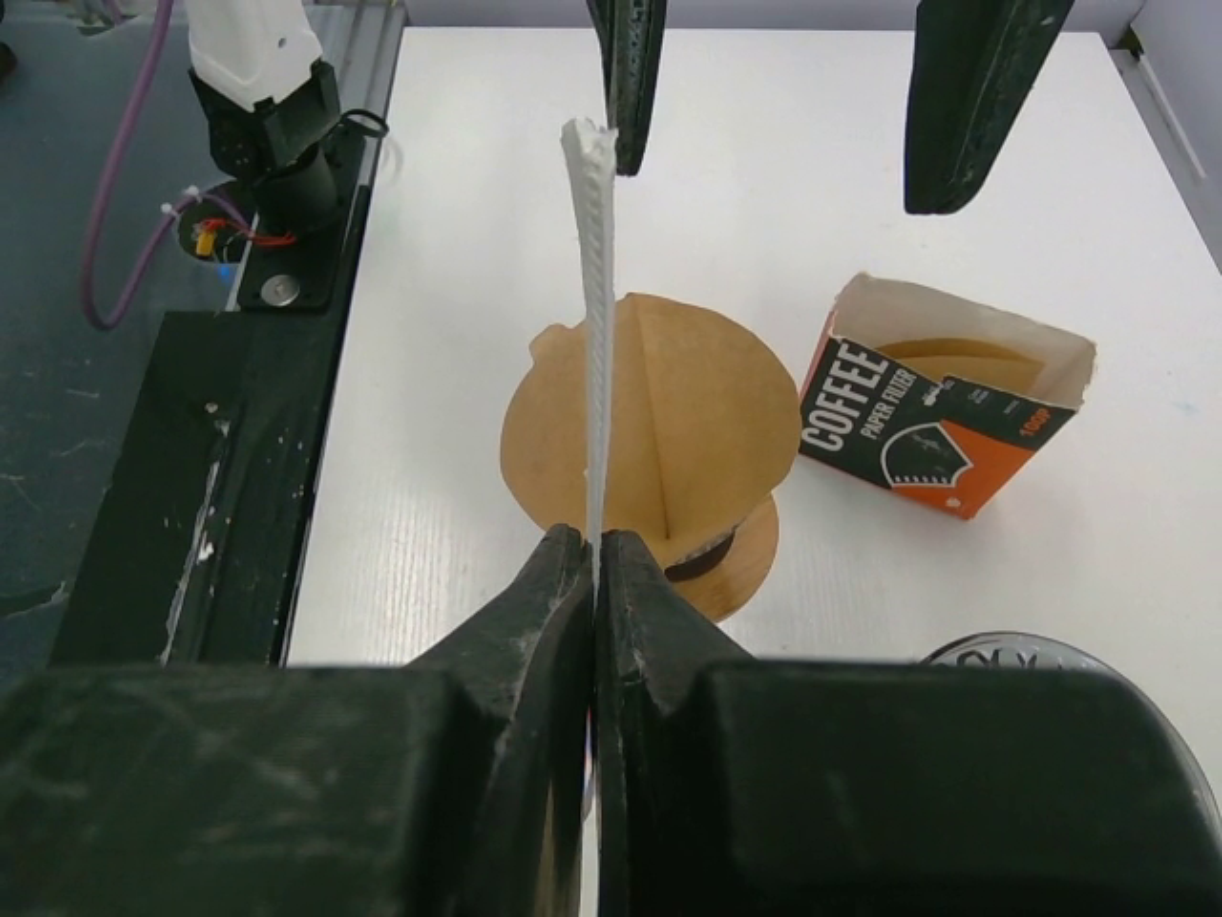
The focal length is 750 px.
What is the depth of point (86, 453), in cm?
51.2
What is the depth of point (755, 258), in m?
0.603
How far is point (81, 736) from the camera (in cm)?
3.1
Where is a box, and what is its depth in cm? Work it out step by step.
Location: (936, 390)
Endpoints: (815, 353), (1051, 437)
Size in the image = √((1051 - 815)² + (437 - 353)²) = 251 px
True size ≈ 13.4 cm
Distance = focal length × true size / size in the image = 750 × 13.4 / 251 = 40.0 cm
